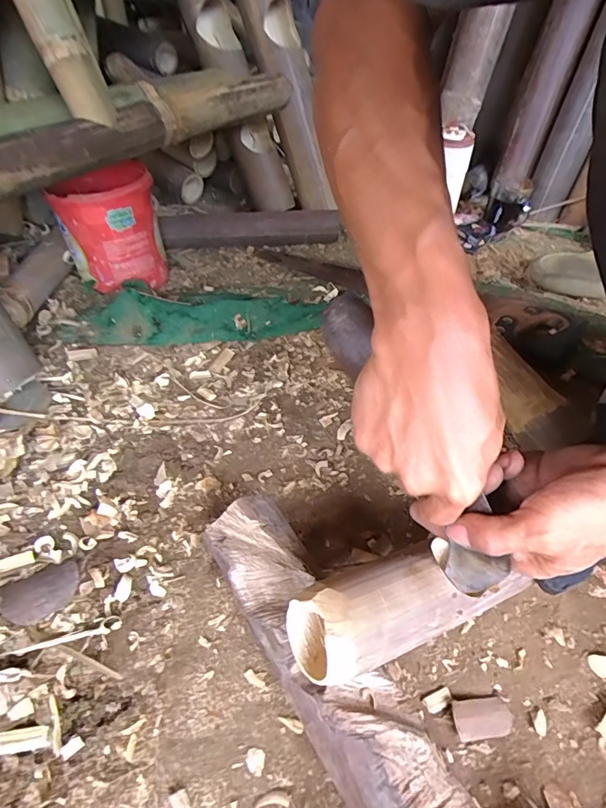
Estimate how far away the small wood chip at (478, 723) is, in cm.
34.5
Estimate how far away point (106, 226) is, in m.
0.604
